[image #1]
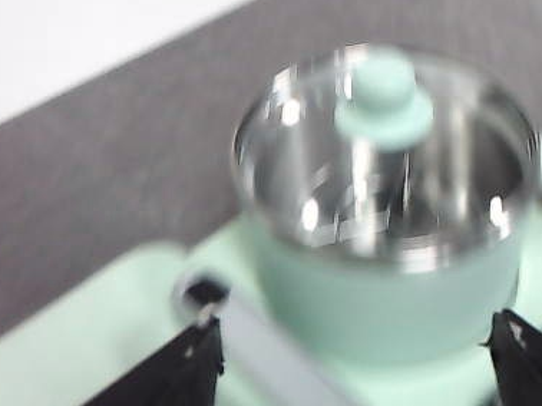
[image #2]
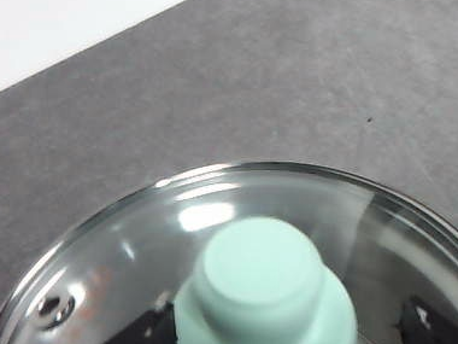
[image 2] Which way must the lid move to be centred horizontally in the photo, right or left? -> Right.
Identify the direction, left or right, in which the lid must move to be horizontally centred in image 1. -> Left.
